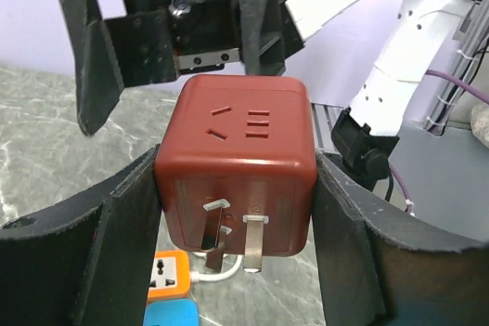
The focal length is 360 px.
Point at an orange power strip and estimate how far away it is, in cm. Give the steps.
Location: (169, 281)
Opposite edges: (168, 251), (168, 299)
Span in pixels = 299 - 251 = 48 px
Actual span ≈ 5.1 cm
Distance = focal length × actual span / span in pixels = 360 × 5.1 / 48 = 38.2 cm
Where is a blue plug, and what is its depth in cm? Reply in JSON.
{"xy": [172, 318], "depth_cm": 37.3}
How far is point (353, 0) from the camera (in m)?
0.353
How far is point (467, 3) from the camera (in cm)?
39.6
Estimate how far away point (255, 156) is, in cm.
12.0
